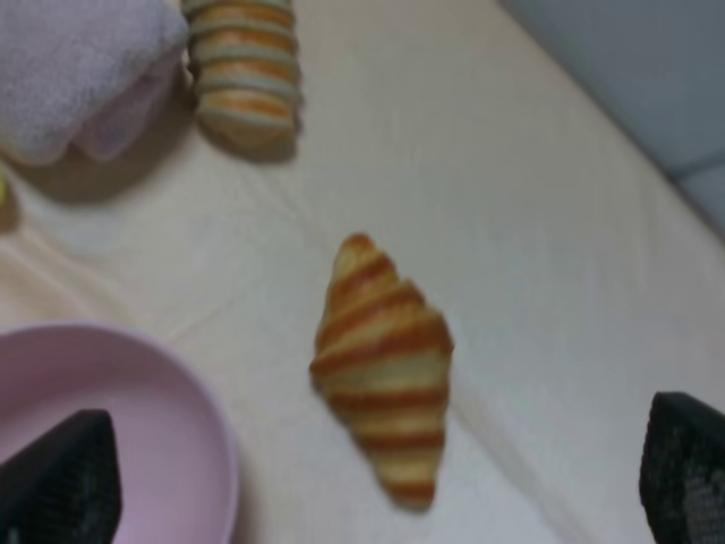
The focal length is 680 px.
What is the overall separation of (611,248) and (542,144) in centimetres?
8.5

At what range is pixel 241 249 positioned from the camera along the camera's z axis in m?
0.39

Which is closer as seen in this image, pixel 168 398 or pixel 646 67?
pixel 168 398

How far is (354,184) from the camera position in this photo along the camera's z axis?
41.5 cm

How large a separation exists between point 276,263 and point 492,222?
144 millimetres

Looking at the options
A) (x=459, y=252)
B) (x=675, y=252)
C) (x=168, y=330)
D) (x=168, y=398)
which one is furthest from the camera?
(x=675, y=252)

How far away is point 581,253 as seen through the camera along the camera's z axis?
1.502 ft

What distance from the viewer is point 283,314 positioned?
0.39 metres

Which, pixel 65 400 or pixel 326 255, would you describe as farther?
pixel 326 255

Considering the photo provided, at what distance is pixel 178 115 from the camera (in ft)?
1.28

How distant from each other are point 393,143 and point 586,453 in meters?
0.23

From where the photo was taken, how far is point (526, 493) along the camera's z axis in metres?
0.42

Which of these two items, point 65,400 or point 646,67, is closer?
point 65,400

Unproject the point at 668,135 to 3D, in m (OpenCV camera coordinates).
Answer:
(0.211, -0.097, 0.471)

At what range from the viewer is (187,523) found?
0.33 metres

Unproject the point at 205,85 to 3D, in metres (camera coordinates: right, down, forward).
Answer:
(-0.083, -0.102, 0.368)

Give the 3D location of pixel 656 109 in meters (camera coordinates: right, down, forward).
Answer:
(0.200, -0.113, 0.465)

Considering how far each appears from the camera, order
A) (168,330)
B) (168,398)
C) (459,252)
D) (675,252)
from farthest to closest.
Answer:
(675,252)
(459,252)
(168,330)
(168,398)

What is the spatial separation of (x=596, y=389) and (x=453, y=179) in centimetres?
16.5

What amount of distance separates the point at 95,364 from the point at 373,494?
17.0cm

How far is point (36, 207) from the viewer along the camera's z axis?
0.36 m

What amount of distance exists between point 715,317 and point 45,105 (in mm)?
441

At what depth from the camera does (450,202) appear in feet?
1.42
